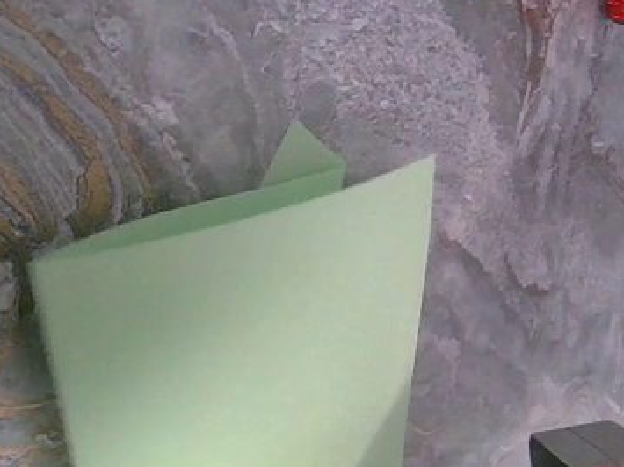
extra camera distance pixel <500, 315> compared to pixel <389, 413> ... 1.6 inches
extra camera distance pixel <412, 366> compared to pixel <81, 216> ... 2.9 inches
depth to pixel <132, 178> ... 5.0 inches
pixel <160, 215> distance to camera ... 5.2 inches
